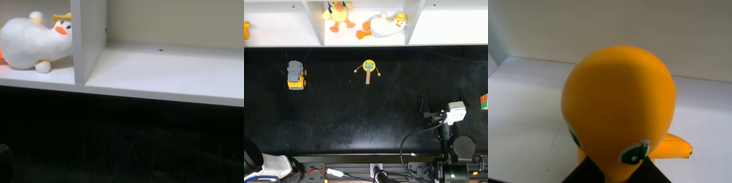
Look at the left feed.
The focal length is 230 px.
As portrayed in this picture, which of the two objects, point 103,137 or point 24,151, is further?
point 103,137

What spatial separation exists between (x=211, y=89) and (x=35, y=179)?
0.259 m

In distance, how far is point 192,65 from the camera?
1.289 ft

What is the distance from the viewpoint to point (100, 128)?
0.378 meters

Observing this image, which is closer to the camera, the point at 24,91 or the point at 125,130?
the point at 125,130

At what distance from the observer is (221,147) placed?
13.72 inches

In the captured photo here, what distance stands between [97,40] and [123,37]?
0.115 meters

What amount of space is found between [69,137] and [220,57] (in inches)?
12.01

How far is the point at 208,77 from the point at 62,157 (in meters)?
0.244

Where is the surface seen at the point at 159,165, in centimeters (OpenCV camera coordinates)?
(5.1, 10.0, 31.7)

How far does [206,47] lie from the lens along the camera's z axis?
48.0 centimetres

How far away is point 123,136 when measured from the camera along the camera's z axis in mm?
365

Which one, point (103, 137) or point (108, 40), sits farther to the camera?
point (108, 40)

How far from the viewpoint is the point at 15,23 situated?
330mm

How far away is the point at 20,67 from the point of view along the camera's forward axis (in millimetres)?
351

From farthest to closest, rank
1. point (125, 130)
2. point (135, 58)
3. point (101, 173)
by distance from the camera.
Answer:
point (135, 58) > point (125, 130) > point (101, 173)

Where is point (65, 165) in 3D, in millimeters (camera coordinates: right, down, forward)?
(-75, 98, 313)

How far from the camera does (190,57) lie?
0.426m

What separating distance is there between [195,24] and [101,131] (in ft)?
0.927

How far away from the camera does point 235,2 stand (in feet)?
1.421

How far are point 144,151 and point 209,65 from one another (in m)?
0.185

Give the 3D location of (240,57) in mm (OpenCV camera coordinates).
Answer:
(225, -64, 434)

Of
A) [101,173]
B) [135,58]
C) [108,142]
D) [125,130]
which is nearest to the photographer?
[101,173]
